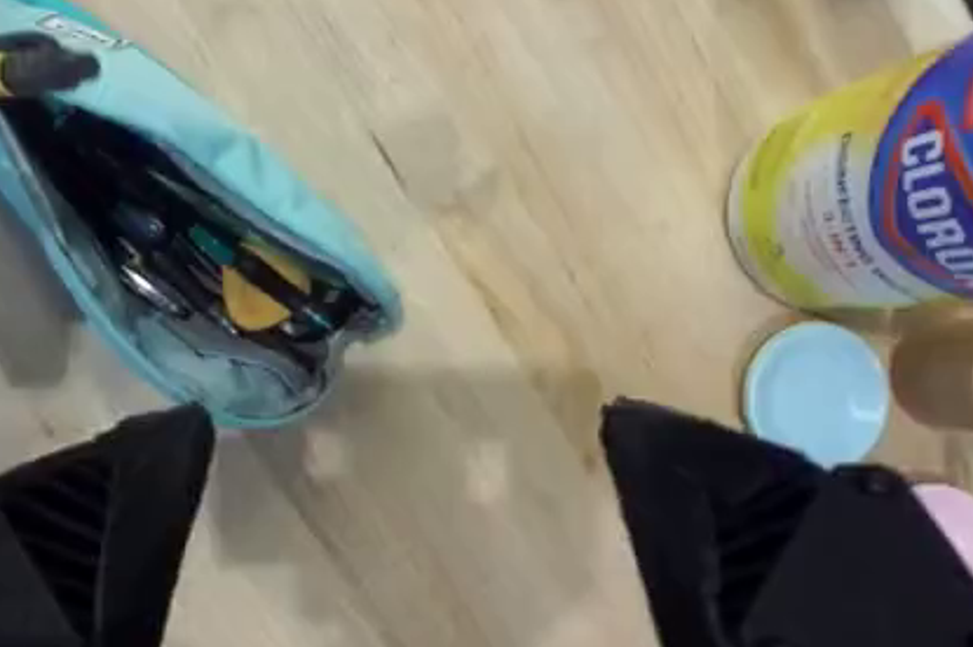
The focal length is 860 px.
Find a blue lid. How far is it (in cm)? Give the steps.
Location: (817, 376)
Opposite edges: (754, 361), (884, 419)
Size in pixels = sqrt((884 - 754)**2 + (419 - 361)**2) = 142 px
Actual size ~ 7.7 cm
Depth = focal length * actual size / size in pixels = 860 * 7.7 / 142 = 46.6 cm
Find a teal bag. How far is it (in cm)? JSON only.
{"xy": [216, 373], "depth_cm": 35.8}
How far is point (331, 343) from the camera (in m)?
0.400
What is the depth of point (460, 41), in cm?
43.1
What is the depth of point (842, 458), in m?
0.451
